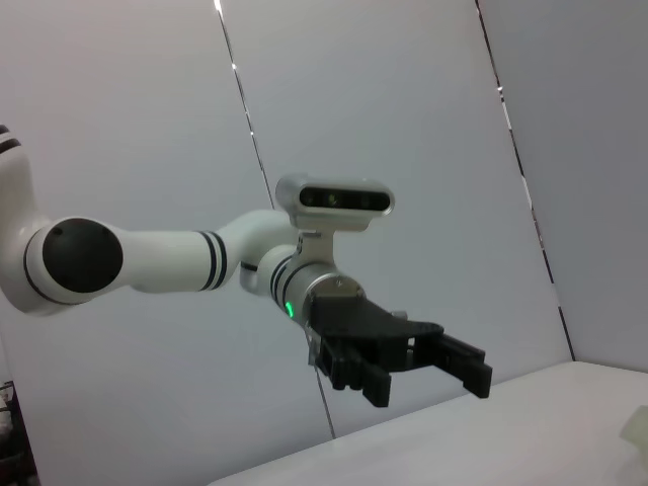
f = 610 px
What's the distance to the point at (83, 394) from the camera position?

about 83.2 cm

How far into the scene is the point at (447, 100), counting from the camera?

about 96.0 cm

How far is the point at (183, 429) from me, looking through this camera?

about 85.9 cm

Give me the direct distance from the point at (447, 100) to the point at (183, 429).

about 62.6 cm

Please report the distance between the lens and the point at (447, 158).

about 95.7 cm

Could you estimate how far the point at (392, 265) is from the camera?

about 93.2 cm

